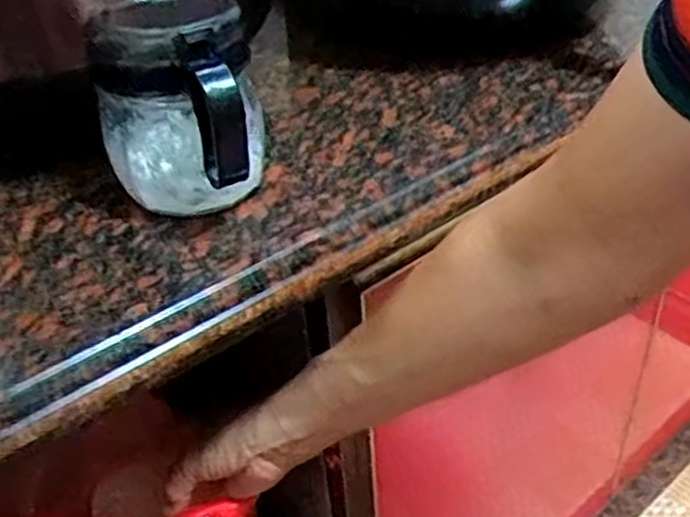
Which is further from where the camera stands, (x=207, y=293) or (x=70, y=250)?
(x=70, y=250)

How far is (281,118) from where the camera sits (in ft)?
1.62

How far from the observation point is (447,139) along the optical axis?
463 mm

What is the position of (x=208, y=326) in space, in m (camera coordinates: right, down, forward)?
(-0.063, 0.031, 0.342)

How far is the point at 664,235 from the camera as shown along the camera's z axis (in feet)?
0.95

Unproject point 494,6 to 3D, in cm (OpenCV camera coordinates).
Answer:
(10.9, -18.4, 54.2)

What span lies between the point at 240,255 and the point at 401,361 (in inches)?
4.07

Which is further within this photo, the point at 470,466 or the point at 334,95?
the point at 470,466

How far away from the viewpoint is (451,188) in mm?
424

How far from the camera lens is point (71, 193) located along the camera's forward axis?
1.411ft

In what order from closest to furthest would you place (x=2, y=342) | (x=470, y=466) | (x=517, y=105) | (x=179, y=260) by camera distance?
(x=2, y=342) < (x=179, y=260) < (x=517, y=105) < (x=470, y=466)

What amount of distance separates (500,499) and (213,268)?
79.7cm

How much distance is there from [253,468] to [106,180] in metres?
0.20

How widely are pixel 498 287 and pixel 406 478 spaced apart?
65.9cm

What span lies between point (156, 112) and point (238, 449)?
0.743 ft

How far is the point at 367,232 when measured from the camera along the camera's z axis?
391 mm

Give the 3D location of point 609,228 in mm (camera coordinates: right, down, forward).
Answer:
(105, -12, 292)

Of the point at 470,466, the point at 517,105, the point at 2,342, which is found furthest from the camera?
the point at 470,466

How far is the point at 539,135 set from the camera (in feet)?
1.51

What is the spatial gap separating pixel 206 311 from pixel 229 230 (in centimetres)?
6.3

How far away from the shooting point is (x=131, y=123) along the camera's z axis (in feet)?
1.22

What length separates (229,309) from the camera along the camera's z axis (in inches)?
13.70

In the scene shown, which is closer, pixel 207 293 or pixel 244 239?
pixel 207 293
